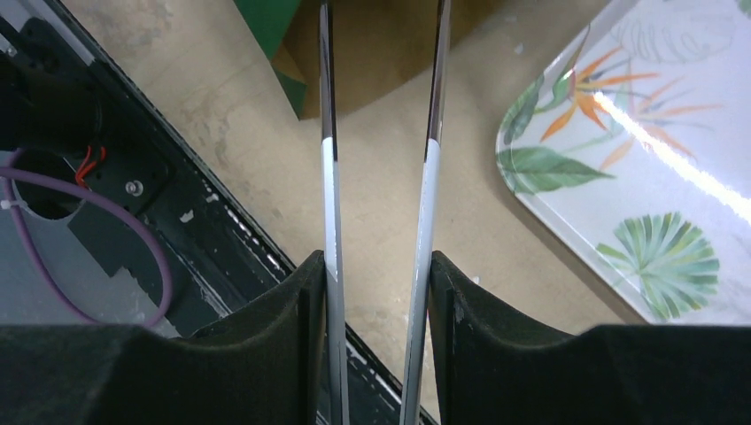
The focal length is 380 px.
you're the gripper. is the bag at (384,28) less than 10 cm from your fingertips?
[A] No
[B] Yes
[A]
